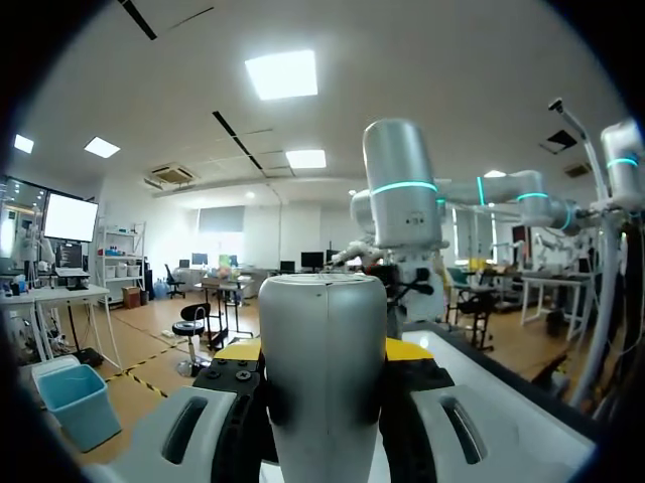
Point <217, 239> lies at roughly 188.5 inches from the camera.
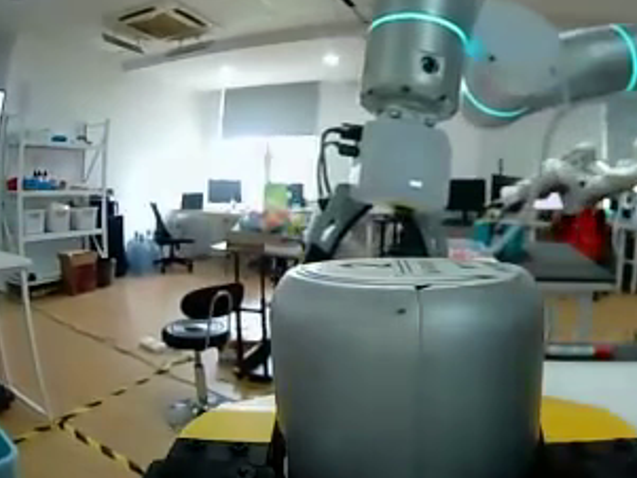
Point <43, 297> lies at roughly 143.4 inches from the camera.
